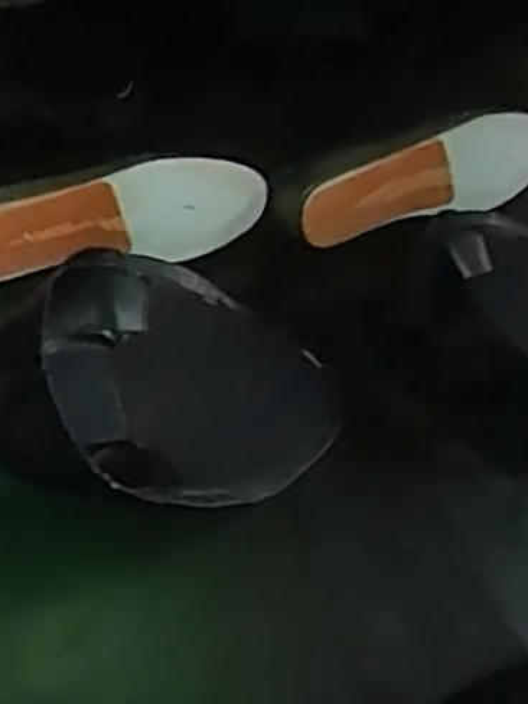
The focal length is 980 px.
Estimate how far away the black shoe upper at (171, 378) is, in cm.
65.9
